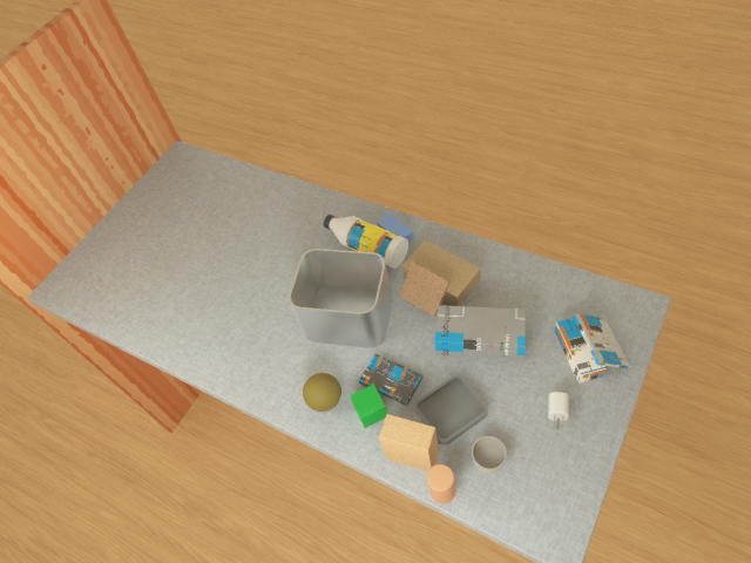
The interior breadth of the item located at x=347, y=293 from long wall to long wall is 12cm.
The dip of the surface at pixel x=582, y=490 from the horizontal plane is 0 degrees.
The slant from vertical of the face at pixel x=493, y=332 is 90 degrees.
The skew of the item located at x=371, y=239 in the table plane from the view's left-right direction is 34 degrees.
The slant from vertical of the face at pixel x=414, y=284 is 44 degrees.
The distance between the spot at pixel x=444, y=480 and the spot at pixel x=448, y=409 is 15cm.
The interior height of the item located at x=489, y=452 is 3cm.
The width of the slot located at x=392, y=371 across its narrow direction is 3cm.
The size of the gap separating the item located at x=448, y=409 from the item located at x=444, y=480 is 5cm.
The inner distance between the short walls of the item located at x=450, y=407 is 9cm.
